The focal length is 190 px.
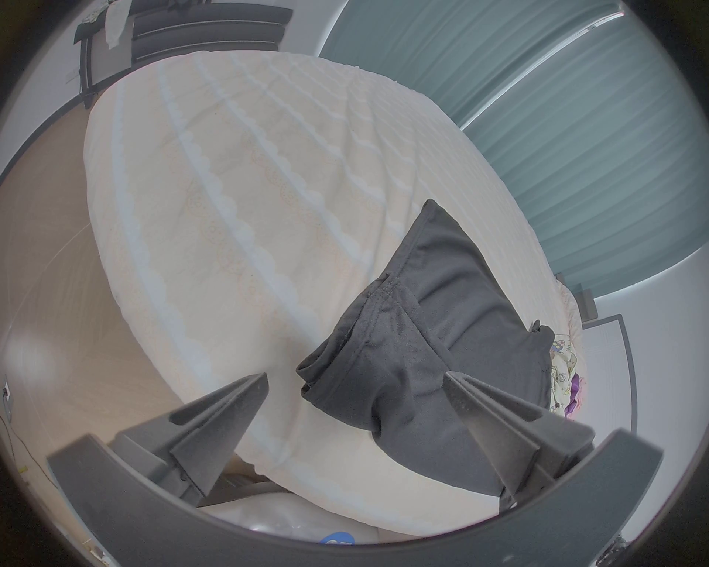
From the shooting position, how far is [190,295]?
0.107m

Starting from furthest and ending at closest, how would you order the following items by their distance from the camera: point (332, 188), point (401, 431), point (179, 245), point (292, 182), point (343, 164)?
1. point (343, 164)
2. point (332, 188)
3. point (292, 182)
4. point (401, 431)
5. point (179, 245)

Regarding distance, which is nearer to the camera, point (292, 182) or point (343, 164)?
point (292, 182)

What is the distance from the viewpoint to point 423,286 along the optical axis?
0.203 m

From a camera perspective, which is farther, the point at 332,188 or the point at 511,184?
the point at 511,184

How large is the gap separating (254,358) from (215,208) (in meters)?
0.123

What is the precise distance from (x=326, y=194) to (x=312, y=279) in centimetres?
9.7

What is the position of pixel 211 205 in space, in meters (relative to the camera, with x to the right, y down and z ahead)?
(-0.117, -0.064, 0.129)

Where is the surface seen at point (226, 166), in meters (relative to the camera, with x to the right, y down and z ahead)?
(-0.120, -0.111, 0.144)

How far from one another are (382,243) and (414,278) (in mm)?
51

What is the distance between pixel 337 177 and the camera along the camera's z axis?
0.206 m

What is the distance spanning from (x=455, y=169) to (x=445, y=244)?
0.347m

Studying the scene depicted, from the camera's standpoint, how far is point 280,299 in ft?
0.448

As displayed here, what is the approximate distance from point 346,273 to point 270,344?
87 millimetres

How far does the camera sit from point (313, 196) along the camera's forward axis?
0.181 metres

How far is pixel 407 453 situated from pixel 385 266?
0.181 metres

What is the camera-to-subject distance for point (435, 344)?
182 mm

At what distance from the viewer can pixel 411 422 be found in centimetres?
14.2

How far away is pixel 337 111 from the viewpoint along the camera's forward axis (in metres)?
0.264

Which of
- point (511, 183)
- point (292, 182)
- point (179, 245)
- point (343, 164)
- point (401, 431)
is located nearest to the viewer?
point (179, 245)

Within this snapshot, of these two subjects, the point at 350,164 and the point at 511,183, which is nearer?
the point at 350,164

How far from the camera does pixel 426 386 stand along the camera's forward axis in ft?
0.527

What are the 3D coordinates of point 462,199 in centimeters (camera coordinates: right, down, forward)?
(24.6, -18.8, 37.6)
